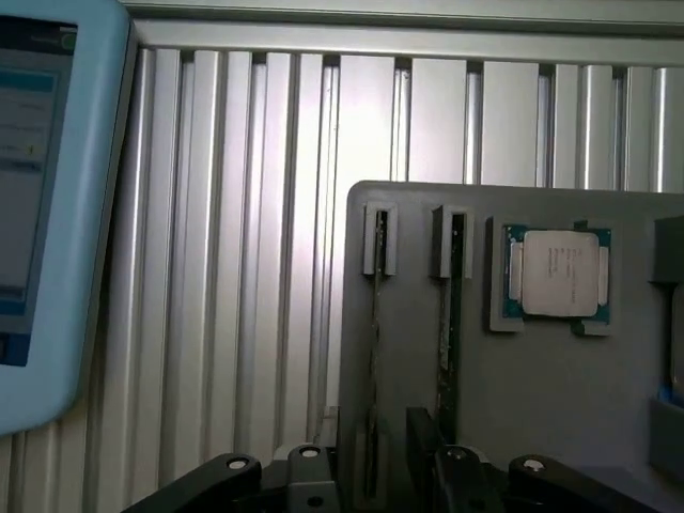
range to the gray holder at [412, 354] ... 22.0 cm
pixel [603, 60] depth value ... 23.1 cm
true distance the gray holder at [412, 354] to pixel [671, 217] ... 15.6 cm
pixel [671, 217] depth from viewpoint ... 22.0 cm
estimated 3D distance, pixel [603, 60] to pixel [362, 203] ... 15.7 cm
real distance pixel [540, 301] to pixel [271, 301] ... 13.8 cm
estimated depth of pixel [96, 278] ... 20.3 cm
